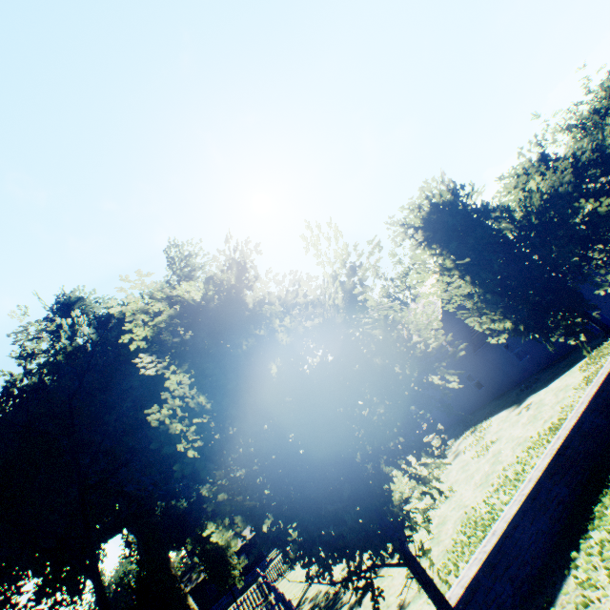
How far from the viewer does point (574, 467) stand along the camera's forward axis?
677cm

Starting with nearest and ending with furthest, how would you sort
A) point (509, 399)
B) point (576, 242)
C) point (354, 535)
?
point (354, 535)
point (576, 242)
point (509, 399)

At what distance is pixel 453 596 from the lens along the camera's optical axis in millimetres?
5105

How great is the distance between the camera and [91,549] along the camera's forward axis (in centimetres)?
1531

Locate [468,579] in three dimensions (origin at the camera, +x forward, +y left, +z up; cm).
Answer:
(525, -281, -471)

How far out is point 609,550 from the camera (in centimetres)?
480

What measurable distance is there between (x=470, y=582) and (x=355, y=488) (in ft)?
11.2

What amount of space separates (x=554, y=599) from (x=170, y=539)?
6441cm

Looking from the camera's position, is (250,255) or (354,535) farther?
(250,255)

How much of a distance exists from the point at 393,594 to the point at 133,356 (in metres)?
17.0

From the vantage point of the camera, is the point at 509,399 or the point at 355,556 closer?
the point at 355,556

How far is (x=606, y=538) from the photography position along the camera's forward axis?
502 centimetres

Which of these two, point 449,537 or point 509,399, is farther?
point 509,399

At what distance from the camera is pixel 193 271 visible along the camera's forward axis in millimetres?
36938

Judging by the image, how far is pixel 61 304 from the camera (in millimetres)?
29688

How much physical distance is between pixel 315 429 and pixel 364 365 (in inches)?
52.1

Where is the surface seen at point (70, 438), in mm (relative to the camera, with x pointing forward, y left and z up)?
(16531, 12734, -7258)

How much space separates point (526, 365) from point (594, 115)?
42.6 meters

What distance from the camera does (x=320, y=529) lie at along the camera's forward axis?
3.82 m

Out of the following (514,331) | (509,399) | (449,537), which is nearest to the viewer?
(514,331)

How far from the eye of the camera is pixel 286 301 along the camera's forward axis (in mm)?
5414

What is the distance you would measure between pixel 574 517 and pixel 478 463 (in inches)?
321

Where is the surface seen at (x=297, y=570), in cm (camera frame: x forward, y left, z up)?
(2383, 56, -2074)
